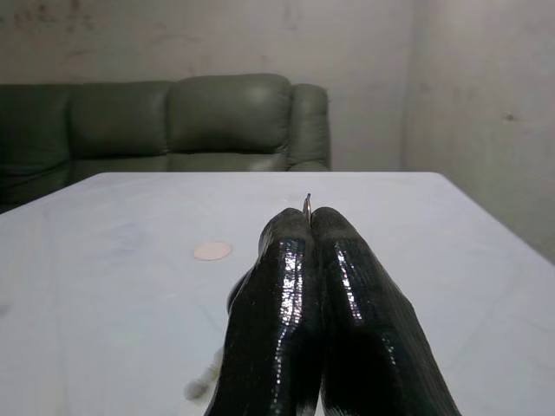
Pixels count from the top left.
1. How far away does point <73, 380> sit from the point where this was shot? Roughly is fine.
~0.25 m
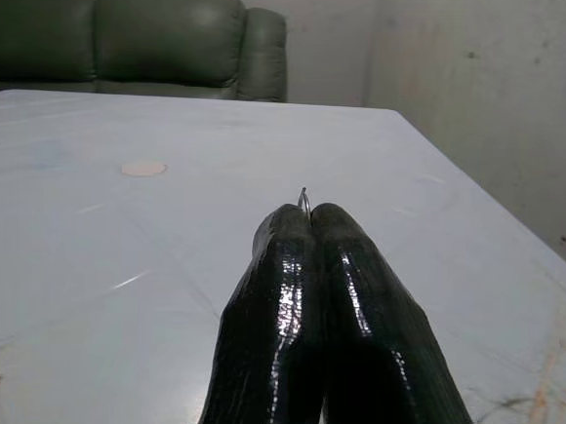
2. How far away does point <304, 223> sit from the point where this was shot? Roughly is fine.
~0.09 m
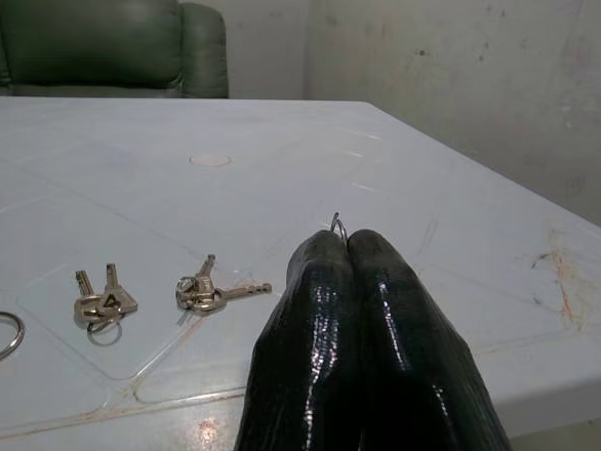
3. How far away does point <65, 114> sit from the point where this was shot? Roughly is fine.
~0.82 m
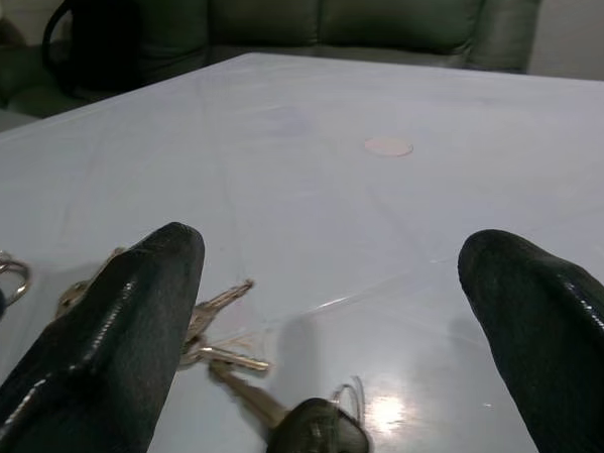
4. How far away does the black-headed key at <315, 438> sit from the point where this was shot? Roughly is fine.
~0.16 m
